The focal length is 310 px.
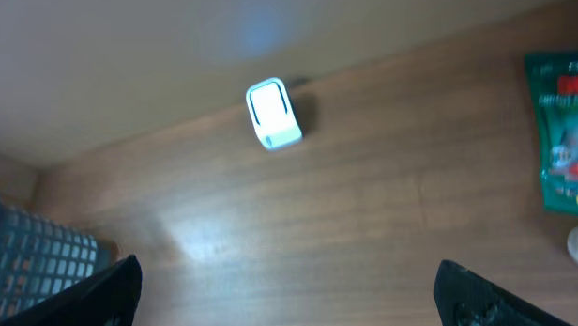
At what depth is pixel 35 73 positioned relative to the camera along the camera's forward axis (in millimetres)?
638

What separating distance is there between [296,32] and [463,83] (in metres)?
0.34

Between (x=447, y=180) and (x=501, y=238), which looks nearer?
(x=501, y=238)

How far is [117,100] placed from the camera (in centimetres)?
73.5

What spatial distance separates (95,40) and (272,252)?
1.747 ft

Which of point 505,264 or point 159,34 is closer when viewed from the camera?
point 505,264

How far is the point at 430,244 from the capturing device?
0.50 meters

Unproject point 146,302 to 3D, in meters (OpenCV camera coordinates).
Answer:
(-0.303, 0.297, 0.644)

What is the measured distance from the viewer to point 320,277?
54.1 centimetres

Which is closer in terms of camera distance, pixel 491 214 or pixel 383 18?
pixel 491 214

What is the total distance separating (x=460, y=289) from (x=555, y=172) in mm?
538

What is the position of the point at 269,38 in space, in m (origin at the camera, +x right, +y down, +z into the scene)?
(-0.039, -0.251, 0.615)

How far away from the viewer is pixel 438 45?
2.129 ft

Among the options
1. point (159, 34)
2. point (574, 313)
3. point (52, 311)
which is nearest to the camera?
point (52, 311)

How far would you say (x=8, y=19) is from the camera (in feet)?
1.72

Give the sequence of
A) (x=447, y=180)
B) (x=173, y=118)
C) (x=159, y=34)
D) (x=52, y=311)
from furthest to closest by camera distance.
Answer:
1. (x=173, y=118)
2. (x=159, y=34)
3. (x=447, y=180)
4. (x=52, y=311)

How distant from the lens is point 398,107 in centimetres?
62.4

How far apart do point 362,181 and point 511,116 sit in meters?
0.28

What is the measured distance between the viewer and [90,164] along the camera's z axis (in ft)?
2.97

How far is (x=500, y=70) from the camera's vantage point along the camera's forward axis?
1.896 feet

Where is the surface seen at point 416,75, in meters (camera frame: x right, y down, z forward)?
(0.268, -0.184, 0.639)

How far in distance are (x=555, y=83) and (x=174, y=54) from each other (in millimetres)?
708

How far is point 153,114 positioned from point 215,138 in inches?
7.31
